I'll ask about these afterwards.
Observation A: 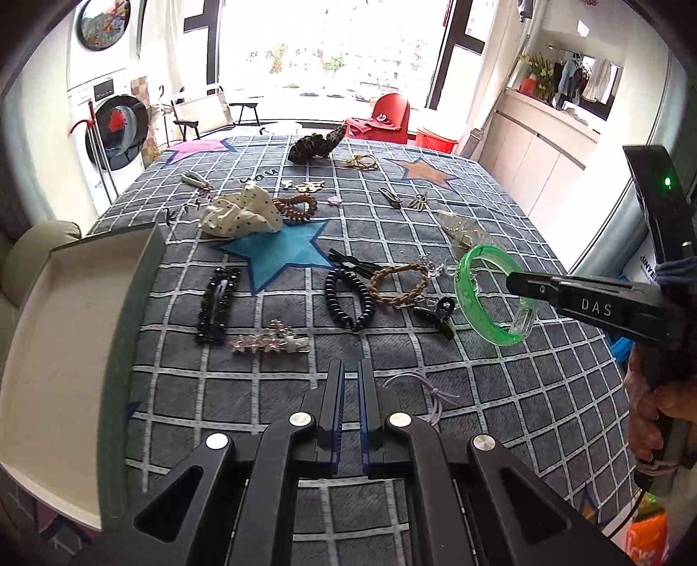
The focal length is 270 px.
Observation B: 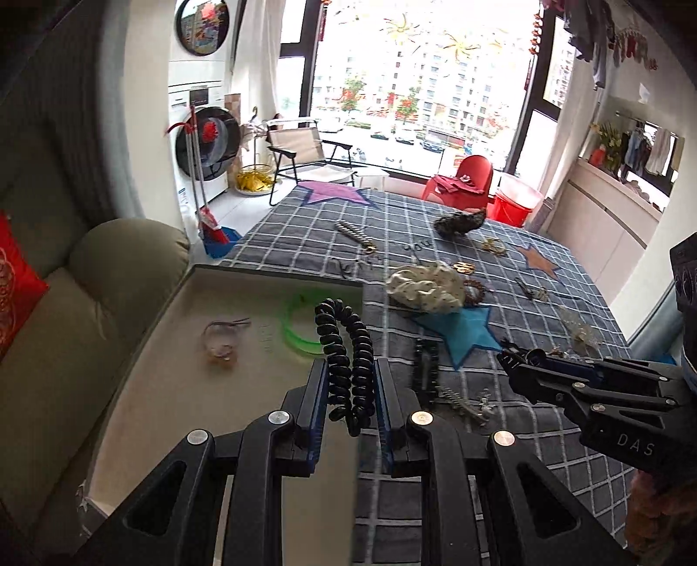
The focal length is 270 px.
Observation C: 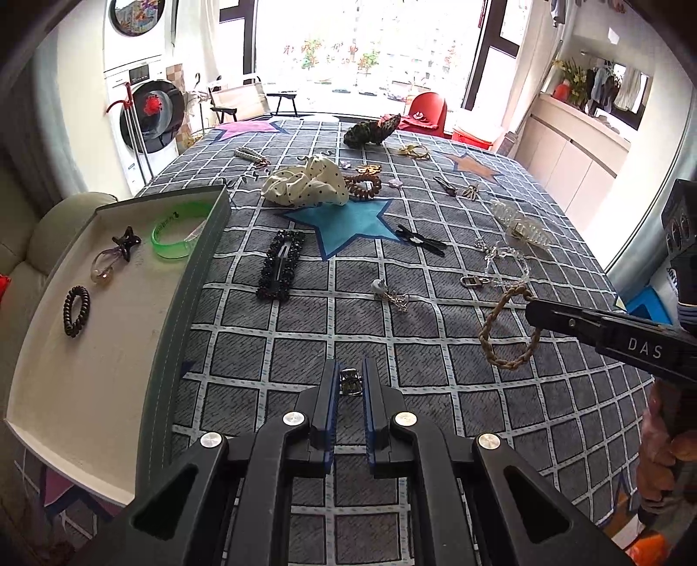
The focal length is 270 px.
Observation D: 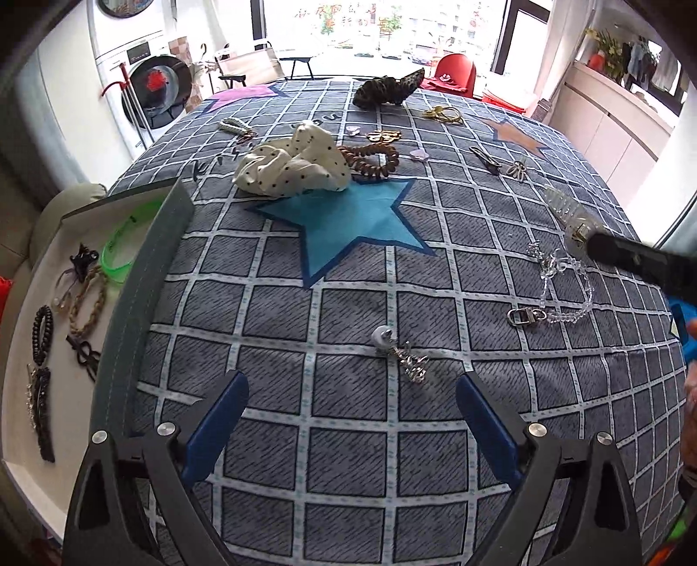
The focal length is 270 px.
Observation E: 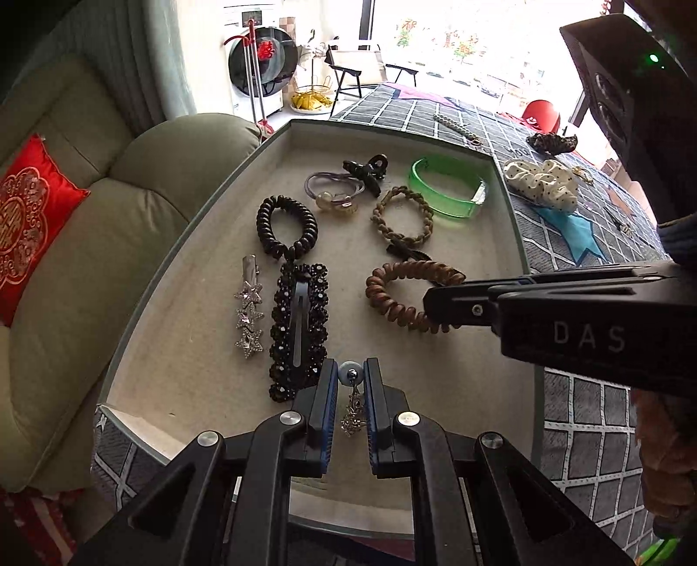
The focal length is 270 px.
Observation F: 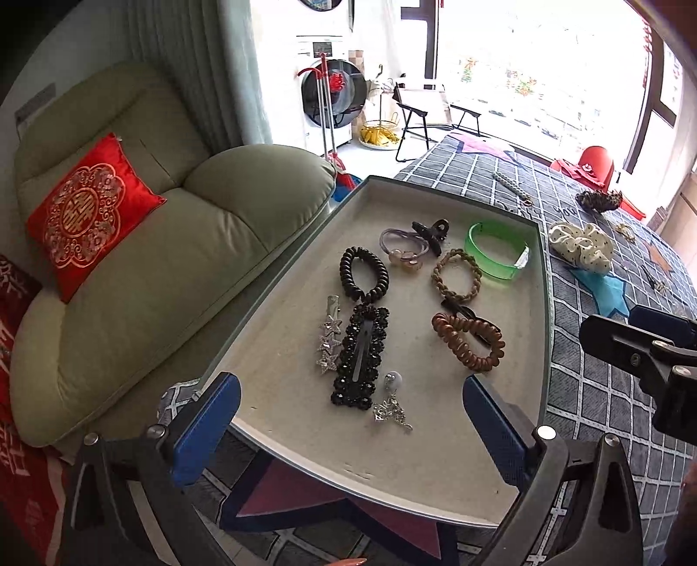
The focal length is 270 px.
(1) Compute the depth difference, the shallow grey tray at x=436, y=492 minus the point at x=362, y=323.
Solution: -2.7 inches
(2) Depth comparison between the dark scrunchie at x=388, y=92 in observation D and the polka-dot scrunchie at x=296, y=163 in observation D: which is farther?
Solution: the dark scrunchie
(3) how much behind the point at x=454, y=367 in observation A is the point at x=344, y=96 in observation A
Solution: 57.1 inches
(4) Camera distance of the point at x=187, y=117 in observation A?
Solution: 43.2 inches
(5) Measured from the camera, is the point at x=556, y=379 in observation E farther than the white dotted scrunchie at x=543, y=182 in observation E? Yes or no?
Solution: no
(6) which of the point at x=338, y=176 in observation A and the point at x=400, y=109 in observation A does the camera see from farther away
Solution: the point at x=400, y=109 in observation A
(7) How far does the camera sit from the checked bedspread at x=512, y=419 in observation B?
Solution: 8.7 inches
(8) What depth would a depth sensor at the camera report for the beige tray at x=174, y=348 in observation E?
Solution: 5.2 inches
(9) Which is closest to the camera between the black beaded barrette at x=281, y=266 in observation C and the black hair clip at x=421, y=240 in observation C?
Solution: the black beaded barrette
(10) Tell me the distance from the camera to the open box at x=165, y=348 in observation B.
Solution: 8.9 inches
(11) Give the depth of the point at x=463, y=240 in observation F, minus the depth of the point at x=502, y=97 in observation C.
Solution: -44.6 inches
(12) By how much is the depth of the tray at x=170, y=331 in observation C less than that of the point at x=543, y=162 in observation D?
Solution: 4.8 inches
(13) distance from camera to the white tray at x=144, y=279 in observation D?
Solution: 5.2 inches
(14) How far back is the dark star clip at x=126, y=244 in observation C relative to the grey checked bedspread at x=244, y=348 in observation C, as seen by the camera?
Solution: 1.2 inches
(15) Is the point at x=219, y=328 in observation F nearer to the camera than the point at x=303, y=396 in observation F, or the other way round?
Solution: the point at x=303, y=396 in observation F
